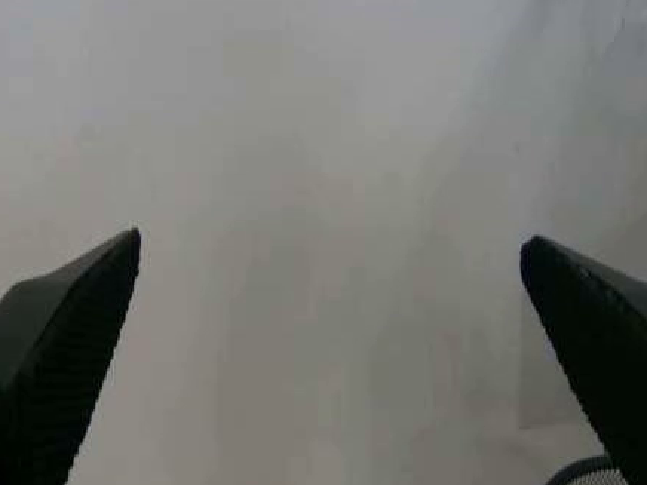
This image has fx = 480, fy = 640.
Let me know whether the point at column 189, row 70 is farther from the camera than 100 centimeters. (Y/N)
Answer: N
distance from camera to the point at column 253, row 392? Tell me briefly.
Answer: Somewhere near 47.7 centimeters.
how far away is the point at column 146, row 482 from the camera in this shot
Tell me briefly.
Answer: Roughly 48.9 centimeters from the viewpoint.
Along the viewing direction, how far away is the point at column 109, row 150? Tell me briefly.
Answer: 41.0 centimeters.
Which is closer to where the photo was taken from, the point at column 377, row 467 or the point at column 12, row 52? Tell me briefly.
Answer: Looks like the point at column 12, row 52.
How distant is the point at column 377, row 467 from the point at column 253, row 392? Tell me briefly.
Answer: About 14.7 centimeters apart.
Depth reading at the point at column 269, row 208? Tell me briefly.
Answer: 43.7 centimeters.
